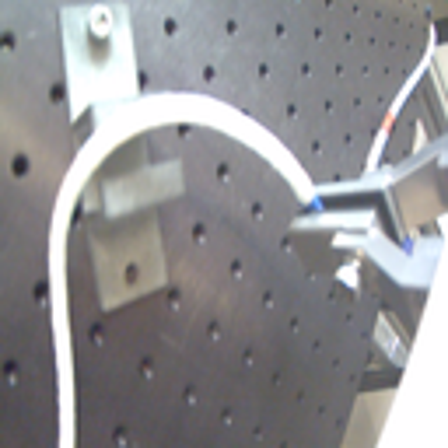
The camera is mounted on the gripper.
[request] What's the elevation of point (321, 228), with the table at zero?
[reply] about 58mm
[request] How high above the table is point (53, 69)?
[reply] about 0mm
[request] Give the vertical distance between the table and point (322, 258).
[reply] about 54mm
